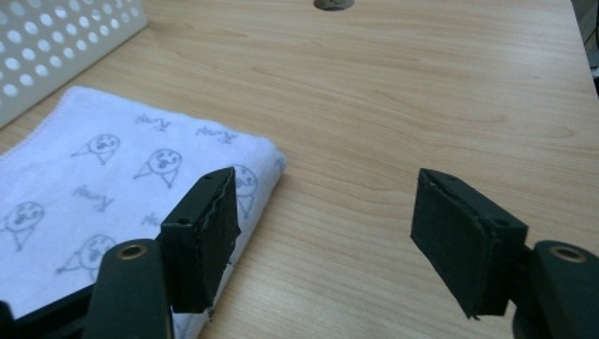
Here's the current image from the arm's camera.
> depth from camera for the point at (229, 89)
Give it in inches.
10.5 inches
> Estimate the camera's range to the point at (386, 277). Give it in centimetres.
15.7 centimetres
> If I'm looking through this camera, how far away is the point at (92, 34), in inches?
11.8 inches
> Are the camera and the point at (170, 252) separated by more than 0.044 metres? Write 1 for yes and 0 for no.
1
